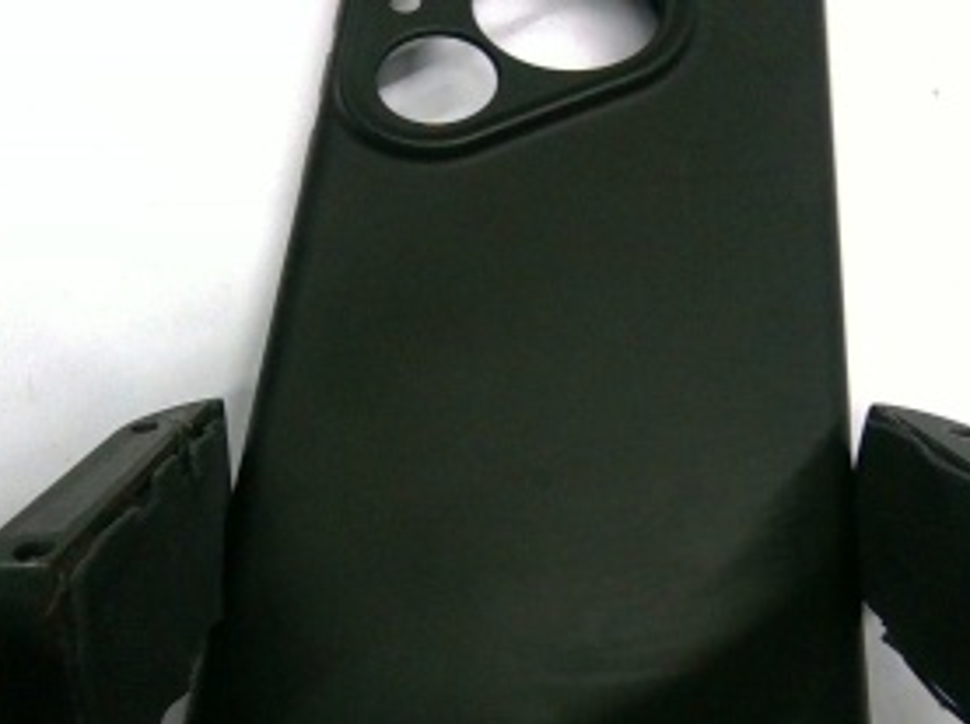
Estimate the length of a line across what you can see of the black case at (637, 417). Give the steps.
Real size ≈ 7.3 cm
Edges: (253, 417), (845, 417)
Size in the image = 845 - 253 = 592 px
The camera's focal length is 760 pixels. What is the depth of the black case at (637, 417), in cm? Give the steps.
Distance = focal length · real size / size in the image = 760 · 7.3 / 592 = 9.4 cm
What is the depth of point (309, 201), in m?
0.104
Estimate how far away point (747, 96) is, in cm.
10.7
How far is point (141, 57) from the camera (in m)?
0.125
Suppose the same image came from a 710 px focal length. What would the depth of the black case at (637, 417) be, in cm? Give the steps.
Distance = focal length · real size / size in the image = 710 · 7.3 / 592 = 8.8 cm
